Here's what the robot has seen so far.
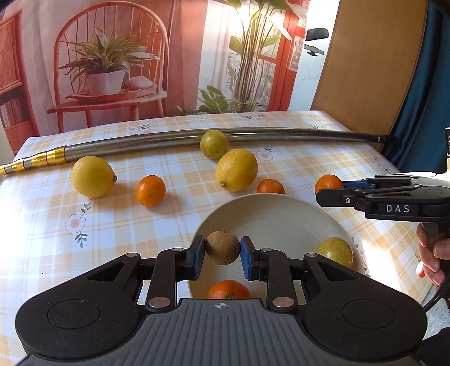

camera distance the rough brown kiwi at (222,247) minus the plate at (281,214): -4.8 inches
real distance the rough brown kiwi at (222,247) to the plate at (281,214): 5.7 inches
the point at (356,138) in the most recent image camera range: 19.0 inches
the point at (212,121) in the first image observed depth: 17.9 inches
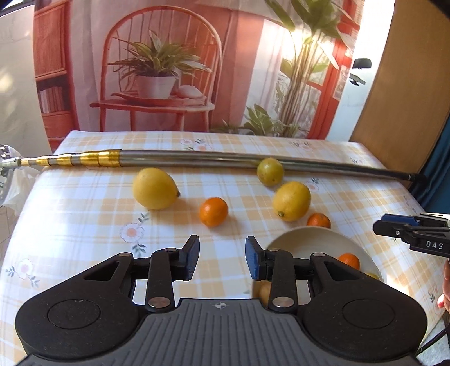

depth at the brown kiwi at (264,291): 7.8 inches
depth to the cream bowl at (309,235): 10.5 inches
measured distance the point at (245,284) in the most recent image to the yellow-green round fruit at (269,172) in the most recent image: 7.3 inches
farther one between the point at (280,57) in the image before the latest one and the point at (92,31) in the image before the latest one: The point at (280,57) in the image before the latest one
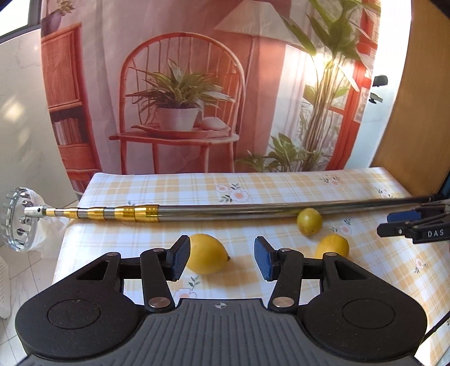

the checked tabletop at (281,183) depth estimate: 18.6 inches
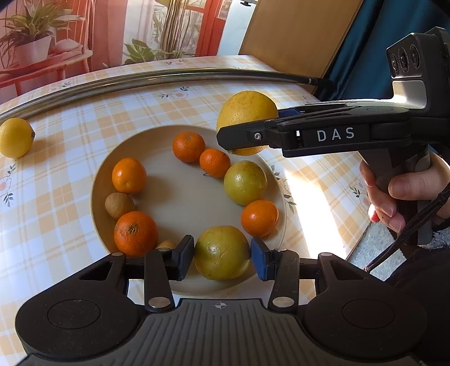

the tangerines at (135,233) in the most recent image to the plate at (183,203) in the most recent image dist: 2.9 inches
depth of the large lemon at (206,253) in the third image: 10.2 inches
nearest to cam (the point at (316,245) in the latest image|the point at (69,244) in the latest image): The point at (69,244) in the latest image
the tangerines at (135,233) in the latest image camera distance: 6.0 inches
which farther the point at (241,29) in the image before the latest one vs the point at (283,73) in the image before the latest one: The point at (283,73) in the image before the latest one
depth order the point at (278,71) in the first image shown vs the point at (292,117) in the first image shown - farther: The point at (278,71) in the first image shown
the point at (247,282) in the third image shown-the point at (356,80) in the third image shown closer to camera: The point at (247,282) in the third image shown
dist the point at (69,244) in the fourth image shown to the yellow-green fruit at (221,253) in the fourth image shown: 5.9 inches
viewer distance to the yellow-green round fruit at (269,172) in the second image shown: 13.3 inches
